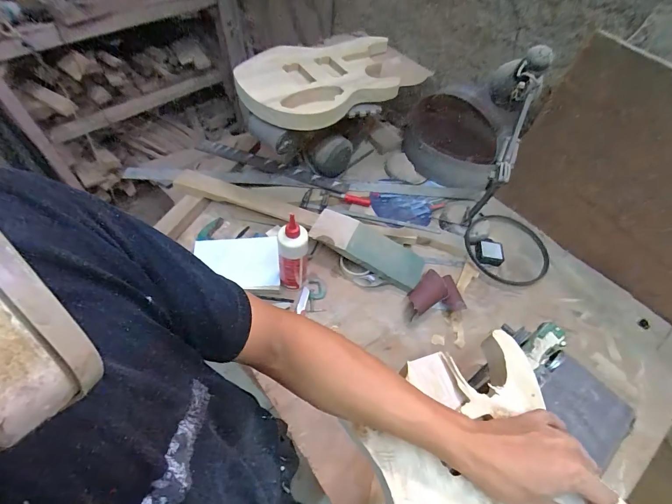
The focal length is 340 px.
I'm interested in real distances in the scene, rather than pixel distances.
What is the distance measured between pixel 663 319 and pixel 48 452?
1.202 m

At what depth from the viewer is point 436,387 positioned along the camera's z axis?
425 millimetres

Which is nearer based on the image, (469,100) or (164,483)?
(164,483)

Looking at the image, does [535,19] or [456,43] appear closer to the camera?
[535,19]

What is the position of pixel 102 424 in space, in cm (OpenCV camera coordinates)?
(-12.3, 9.1, 17.6)

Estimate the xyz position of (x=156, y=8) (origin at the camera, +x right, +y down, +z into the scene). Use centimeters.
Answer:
(-62.0, -84.1, 115.9)

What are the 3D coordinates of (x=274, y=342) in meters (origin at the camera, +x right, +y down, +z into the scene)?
(-0.064, 0.095, 0.352)

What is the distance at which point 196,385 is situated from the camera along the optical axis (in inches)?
10.09

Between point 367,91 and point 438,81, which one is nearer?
point 367,91

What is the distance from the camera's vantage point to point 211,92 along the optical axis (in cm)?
168.2

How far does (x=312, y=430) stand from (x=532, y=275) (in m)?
0.681

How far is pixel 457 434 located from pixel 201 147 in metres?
0.986

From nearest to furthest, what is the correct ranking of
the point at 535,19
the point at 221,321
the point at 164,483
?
the point at 164,483 → the point at 221,321 → the point at 535,19

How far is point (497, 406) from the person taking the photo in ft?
1.308

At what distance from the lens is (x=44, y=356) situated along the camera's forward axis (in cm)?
7.7

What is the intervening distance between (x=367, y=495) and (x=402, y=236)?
584mm

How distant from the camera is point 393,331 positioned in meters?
0.794

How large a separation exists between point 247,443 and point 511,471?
25.7 cm

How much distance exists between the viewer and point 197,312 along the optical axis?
28.5 centimetres

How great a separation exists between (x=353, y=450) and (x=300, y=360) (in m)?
0.393

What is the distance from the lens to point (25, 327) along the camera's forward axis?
0.245 feet

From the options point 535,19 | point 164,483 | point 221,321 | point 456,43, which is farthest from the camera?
point 456,43

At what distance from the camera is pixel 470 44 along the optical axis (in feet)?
3.362
